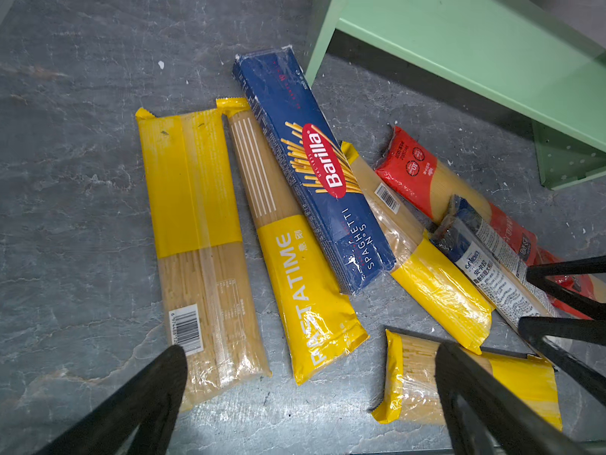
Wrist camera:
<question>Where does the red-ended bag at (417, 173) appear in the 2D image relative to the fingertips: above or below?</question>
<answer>Above.</answer>
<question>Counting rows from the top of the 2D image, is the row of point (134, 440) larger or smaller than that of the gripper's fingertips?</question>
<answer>Larger.</answer>
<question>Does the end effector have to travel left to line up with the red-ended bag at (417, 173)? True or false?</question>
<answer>False.</answer>
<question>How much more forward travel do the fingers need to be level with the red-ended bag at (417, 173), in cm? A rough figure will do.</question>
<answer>28</answer>
